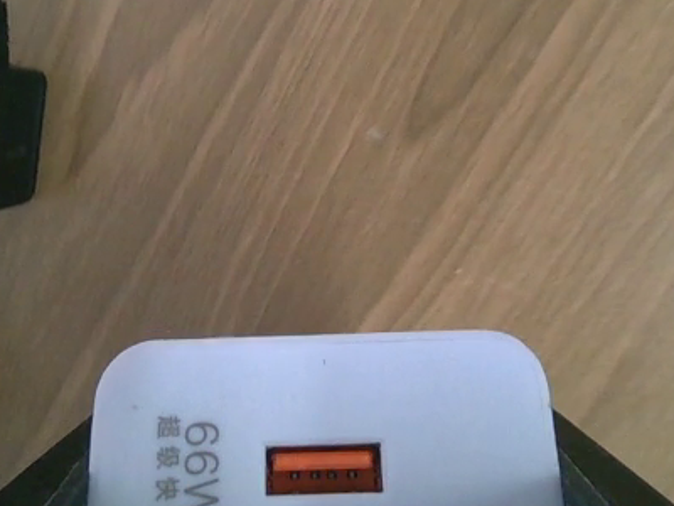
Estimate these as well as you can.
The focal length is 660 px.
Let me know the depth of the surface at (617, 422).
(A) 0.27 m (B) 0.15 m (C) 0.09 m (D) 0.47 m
(B)
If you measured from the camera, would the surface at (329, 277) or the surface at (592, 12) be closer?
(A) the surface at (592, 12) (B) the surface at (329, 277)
(A)
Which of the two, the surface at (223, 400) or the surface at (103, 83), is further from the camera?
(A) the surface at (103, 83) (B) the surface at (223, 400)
(A)
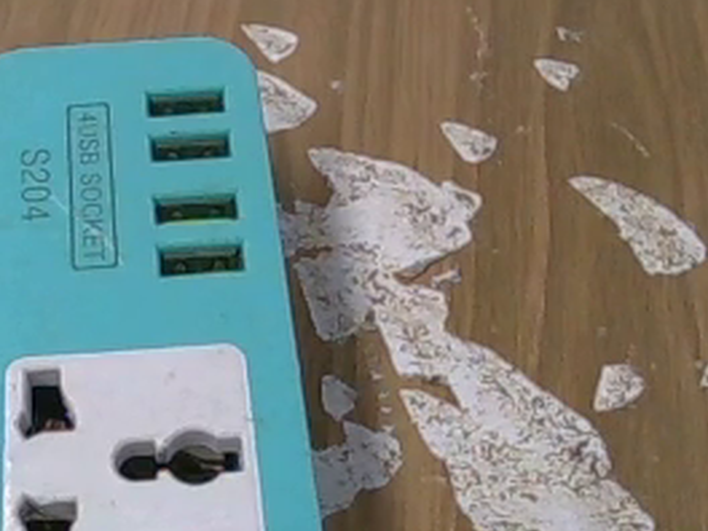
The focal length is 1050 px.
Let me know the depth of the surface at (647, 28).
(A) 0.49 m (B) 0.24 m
(B)
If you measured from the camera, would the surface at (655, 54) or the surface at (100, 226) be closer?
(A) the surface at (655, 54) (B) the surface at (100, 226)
(B)
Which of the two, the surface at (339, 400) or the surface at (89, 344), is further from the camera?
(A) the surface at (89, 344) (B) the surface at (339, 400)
(B)
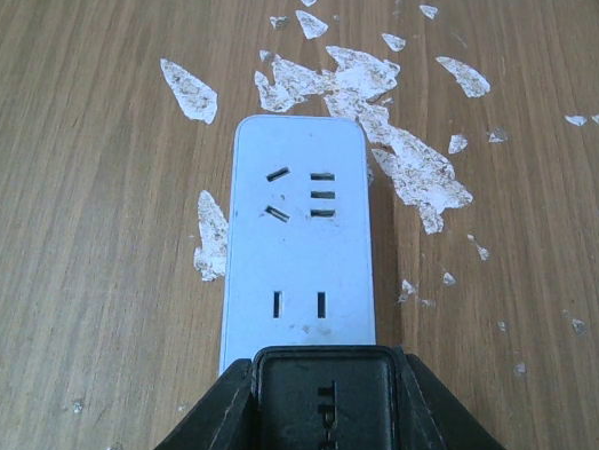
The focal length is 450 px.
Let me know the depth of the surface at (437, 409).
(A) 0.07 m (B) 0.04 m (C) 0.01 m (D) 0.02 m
(A)
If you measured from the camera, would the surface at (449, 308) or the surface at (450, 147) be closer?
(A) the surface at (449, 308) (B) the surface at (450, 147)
(A)
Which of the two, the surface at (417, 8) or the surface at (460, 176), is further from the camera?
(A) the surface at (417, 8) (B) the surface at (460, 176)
(A)
